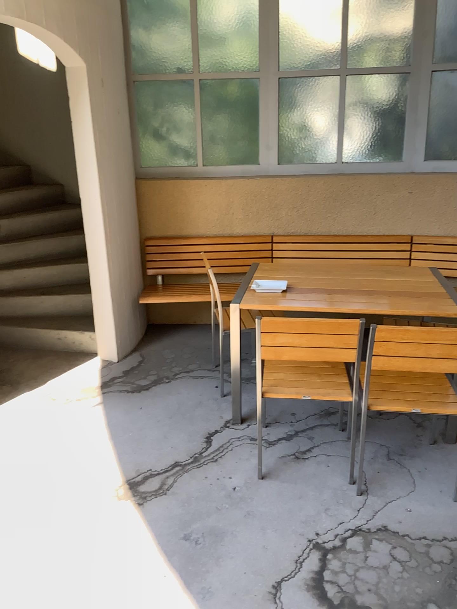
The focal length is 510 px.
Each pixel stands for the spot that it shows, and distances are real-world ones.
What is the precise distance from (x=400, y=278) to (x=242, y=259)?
1444 mm

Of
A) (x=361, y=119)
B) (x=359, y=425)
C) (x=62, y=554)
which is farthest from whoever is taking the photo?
(x=361, y=119)

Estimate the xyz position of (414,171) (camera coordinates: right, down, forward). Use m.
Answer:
(1.45, -0.99, 3.95)

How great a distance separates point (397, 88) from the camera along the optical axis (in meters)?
3.88

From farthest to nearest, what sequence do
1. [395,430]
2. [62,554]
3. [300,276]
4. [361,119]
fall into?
[361,119], [300,276], [395,430], [62,554]

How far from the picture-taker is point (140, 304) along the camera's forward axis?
156 inches

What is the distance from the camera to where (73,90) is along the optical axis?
3143mm

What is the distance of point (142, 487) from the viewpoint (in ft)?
7.87

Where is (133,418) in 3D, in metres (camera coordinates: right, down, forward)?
(-0.56, 0.71, 2.99)

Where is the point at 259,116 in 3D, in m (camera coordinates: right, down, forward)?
(0.26, -1.46, 4.07)

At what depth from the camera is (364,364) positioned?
7.00 ft

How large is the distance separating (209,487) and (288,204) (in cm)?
247

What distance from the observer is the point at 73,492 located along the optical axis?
7.78 ft

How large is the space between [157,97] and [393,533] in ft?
11.4

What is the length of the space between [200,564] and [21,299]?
290cm

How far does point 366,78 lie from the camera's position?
3908 millimetres

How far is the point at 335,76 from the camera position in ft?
12.9

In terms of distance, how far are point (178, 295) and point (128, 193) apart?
2.80 ft

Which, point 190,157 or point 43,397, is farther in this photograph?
point 190,157

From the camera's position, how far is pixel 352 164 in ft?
13.5

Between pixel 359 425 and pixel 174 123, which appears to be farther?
pixel 174 123

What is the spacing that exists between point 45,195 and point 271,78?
2.40 metres

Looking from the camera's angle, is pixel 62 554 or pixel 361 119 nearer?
pixel 62 554
